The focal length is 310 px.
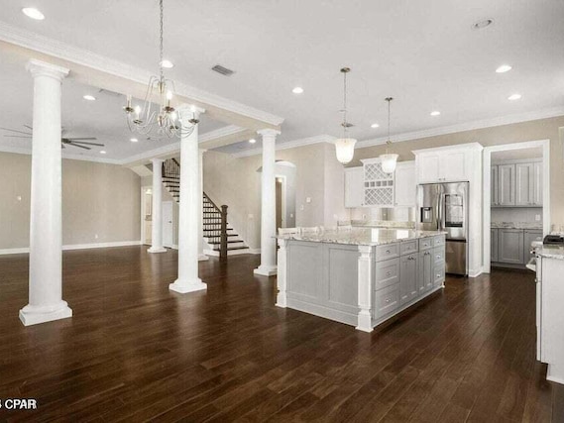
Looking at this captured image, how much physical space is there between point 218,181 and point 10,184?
596cm

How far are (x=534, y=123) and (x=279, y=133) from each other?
473 cm

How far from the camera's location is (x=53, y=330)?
10.6 feet

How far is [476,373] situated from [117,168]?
11.9 meters

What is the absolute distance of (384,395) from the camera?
2.08m

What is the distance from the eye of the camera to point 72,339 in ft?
9.82

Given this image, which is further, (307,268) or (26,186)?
(26,186)

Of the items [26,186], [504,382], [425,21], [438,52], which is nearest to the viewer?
[504,382]

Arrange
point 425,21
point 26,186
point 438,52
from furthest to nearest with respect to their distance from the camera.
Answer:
1. point 26,186
2. point 438,52
3. point 425,21

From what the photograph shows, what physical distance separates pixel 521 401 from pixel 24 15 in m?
5.14

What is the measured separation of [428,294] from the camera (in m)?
4.58

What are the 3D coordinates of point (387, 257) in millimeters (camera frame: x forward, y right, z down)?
(3490, 1181, 513)

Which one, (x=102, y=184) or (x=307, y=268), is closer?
(x=307, y=268)

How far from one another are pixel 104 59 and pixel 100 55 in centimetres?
6

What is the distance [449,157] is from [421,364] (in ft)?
15.9

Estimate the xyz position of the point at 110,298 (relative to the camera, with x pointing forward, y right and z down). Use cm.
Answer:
(439, -243, 124)

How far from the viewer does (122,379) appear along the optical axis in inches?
88.8

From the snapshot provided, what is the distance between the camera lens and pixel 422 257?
4.35 meters

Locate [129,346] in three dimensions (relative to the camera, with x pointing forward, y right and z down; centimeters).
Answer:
(285, -140, 124)

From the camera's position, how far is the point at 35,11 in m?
2.87

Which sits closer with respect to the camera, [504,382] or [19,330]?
[504,382]

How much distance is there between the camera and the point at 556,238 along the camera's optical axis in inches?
146

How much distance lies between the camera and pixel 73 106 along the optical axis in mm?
5620
